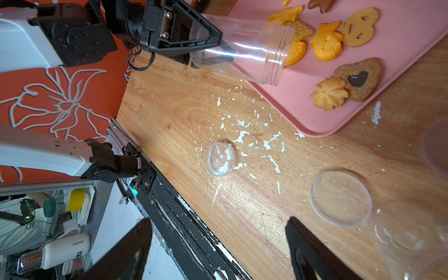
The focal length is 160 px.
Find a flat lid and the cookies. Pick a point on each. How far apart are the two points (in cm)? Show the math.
Flat lid: pixel (341, 199), depth ~ 20.9 cm
Cookies: pixel (326, 44), depth ~ 22.2 cm
Gap across the image ~ 20.0 cm
Depth gap = 22.2 - 20.9 = 1.3 cm
Distance = sqrt(gap across the image**2 + depth gap**2) = sqrt(20.0**2 + 1.3**2) = 20.0 cm
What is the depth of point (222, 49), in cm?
19.7
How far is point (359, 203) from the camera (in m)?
0.198
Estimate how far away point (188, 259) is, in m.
0.346
